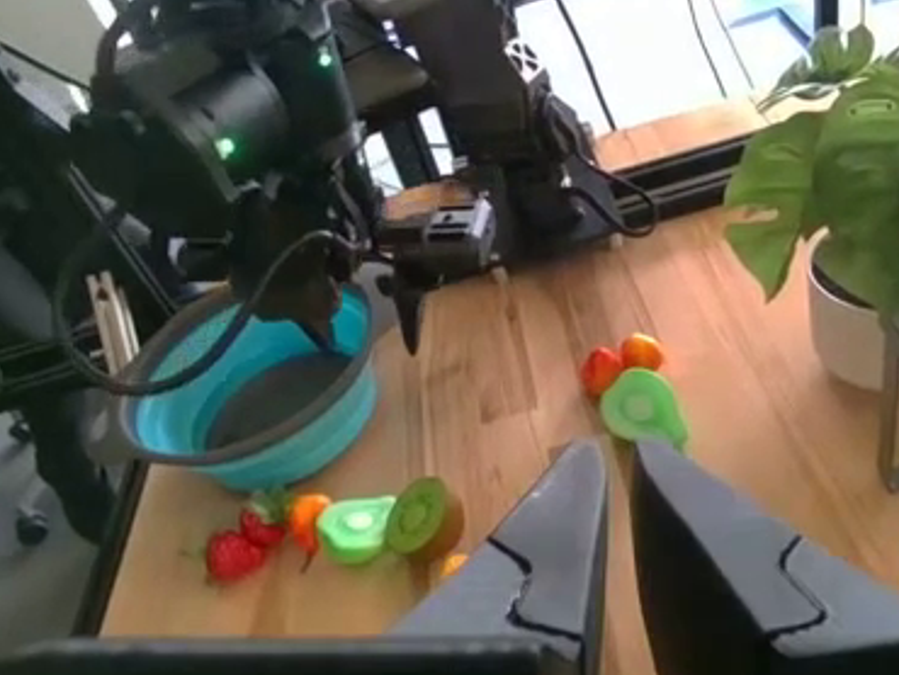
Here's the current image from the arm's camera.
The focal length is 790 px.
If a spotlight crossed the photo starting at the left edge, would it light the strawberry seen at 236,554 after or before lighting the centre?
before
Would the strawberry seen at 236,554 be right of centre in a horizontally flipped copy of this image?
yes
